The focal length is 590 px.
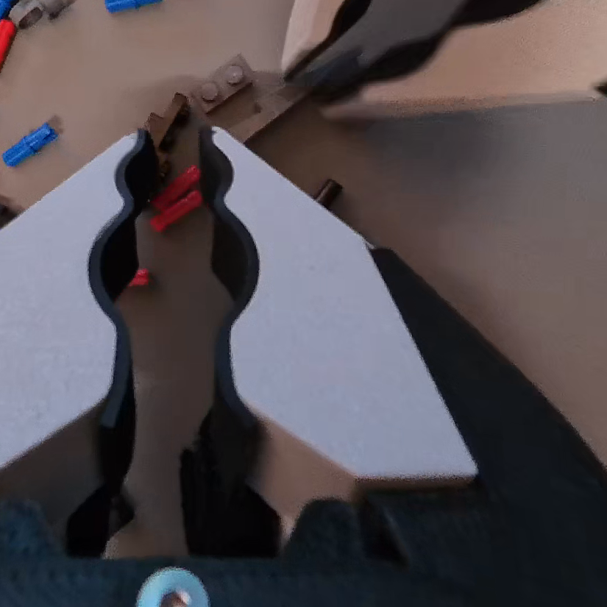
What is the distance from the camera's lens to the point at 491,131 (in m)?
0.171

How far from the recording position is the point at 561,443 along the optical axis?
3.06 inches

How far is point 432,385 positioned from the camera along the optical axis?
81 mm

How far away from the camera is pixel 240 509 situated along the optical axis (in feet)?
0.554

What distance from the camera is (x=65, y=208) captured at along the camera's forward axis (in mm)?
96

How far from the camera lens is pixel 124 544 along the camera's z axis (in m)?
0.166

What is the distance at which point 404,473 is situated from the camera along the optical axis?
7.1 cm

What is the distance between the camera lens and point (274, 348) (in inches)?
3.19
